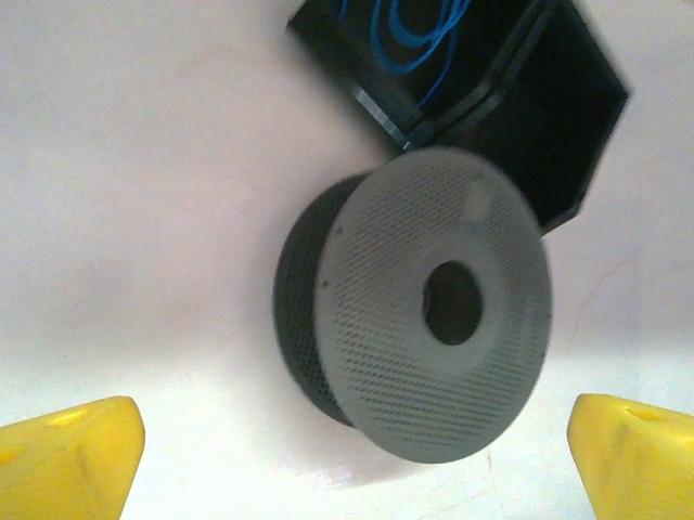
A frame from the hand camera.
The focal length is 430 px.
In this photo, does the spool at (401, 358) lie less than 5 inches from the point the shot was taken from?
no
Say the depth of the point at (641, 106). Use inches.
about 20.7 inches
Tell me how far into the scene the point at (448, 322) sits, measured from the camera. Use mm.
about 291 millimetres
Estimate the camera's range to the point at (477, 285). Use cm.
about 28.9 centimetres
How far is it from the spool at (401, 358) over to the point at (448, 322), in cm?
about 5.4 centimetres
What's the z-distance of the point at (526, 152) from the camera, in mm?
about 409 millimetres
